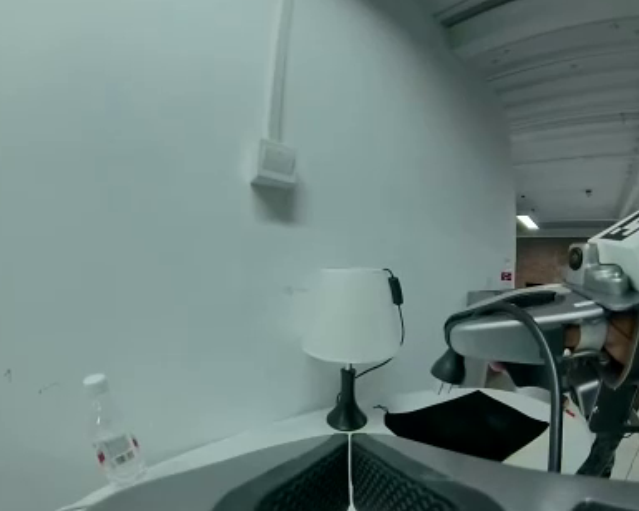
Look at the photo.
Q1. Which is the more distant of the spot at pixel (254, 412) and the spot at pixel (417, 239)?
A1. The more distant is the spot at pixel (417, 239).

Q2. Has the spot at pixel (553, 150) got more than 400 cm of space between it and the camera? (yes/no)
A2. no

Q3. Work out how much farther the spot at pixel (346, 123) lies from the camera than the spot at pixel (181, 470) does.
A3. Approximately 34.4 cm.

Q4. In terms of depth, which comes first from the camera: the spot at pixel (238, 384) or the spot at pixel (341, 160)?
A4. The spot at pixel (238, 384).

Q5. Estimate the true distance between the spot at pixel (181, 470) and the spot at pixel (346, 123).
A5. Close to 87.2 cm.

